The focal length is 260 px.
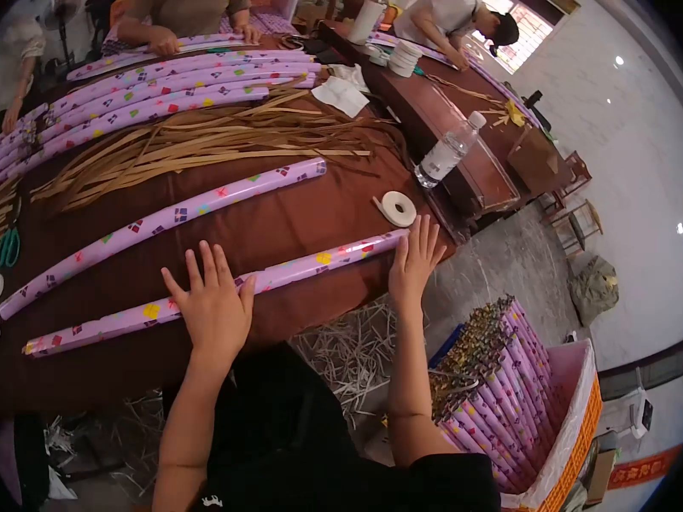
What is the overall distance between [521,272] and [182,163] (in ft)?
8.01

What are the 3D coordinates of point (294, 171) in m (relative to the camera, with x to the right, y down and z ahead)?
(-0.080, -0.148, 0.436)

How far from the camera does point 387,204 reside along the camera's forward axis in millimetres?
509

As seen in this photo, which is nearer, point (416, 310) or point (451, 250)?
point (416, 310)

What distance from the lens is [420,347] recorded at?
0.40 m

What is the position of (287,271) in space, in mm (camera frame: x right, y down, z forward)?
(-76, 22, 365)

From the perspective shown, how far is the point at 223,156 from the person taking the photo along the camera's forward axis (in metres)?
0.42

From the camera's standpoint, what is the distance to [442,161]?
51.6 cm

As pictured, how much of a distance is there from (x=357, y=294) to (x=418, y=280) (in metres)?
0.10

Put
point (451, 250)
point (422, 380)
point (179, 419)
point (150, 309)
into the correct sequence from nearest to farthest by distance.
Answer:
point (179, 419)
point (150, 309)
point (422, 380)
point (451, 250)

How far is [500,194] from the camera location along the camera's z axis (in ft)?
1.99

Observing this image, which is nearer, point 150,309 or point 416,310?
point 150,309

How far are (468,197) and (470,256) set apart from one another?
4.130ft

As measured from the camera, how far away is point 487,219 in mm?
1379

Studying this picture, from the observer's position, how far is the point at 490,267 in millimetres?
1747

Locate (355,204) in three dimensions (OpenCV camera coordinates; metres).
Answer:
(0.027, -0.096, 0.487)

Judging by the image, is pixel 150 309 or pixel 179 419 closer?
pixel 179 419

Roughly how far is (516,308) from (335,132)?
863 mm

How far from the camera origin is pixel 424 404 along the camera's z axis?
1.197 ft

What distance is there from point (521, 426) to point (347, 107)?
1041mm

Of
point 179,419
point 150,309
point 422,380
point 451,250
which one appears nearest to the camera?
point 179,419

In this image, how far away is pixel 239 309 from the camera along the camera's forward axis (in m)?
0.30

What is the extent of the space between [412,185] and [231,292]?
17.45 inches
